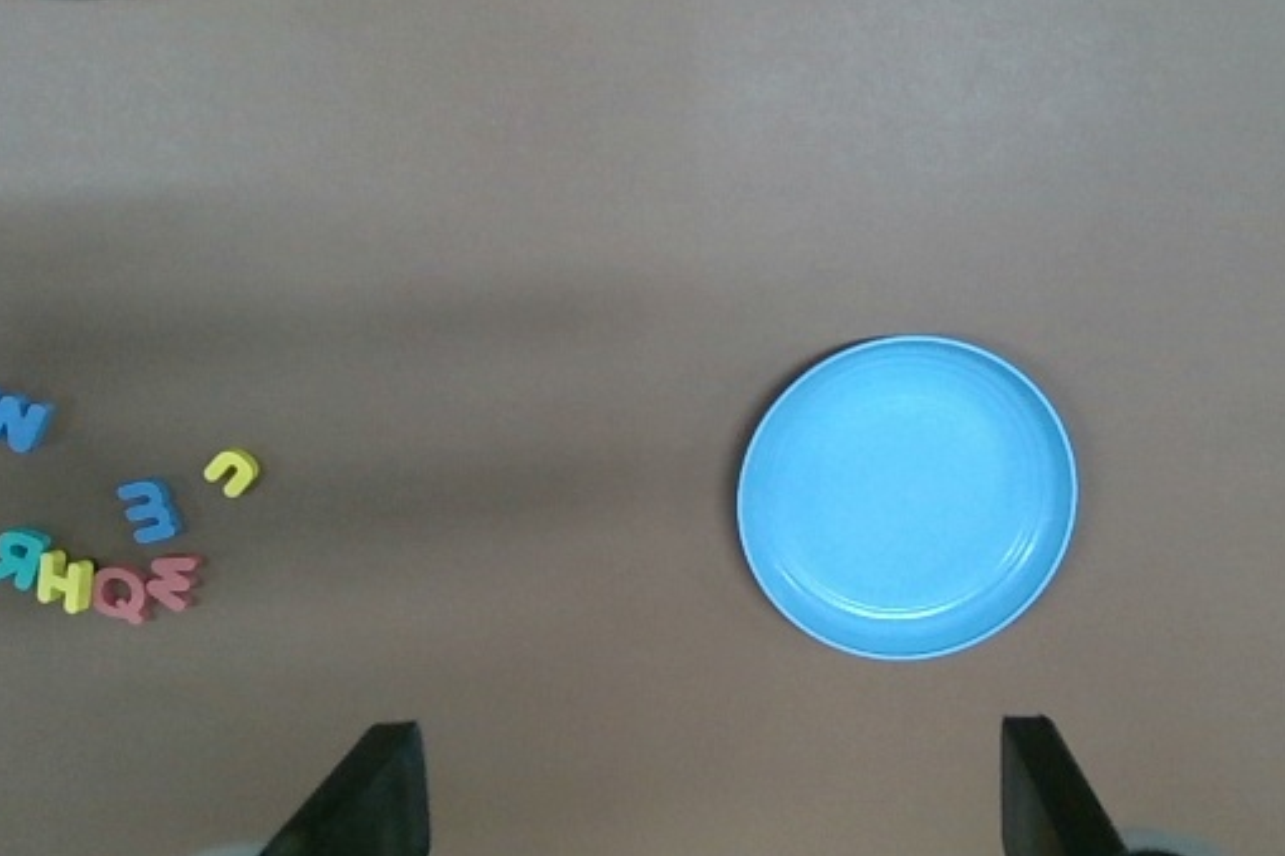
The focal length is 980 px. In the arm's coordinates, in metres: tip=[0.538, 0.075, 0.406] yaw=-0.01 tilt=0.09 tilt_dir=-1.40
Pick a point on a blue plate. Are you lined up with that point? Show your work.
Blue plate: pixel (907, 498)
Going straight down, the gripper lands at: (743, 340)
Offset right in the picture ≈ 0.096 m
Offset up in the picture ≈ -0.096 m
Picture right, in the arm's axes = (cos(yaw), sin(yaw)) = (cos(-0.01), sin(-0.01)) = (1.000, -0.010)
Picture up, in the arm's axes = (-sin(yaw), cos(yaw)) = (0.010, 1.000)
Move = offset right · picture right + offset up · picture up = 0.096 · (1.000, -0.010) + (-0.096) · (0.010, 1.000) = (0.095, -0.097) m
New position = tip + move = (0.538, 0.075) + (0.095, -0.097) = (0.633, -0.022) m
Distance to move = √(0.095² + (-0.097)²) = 0.136 m
Lined up (within 0.02 m)? 0.136 ≥ 0.02, so no
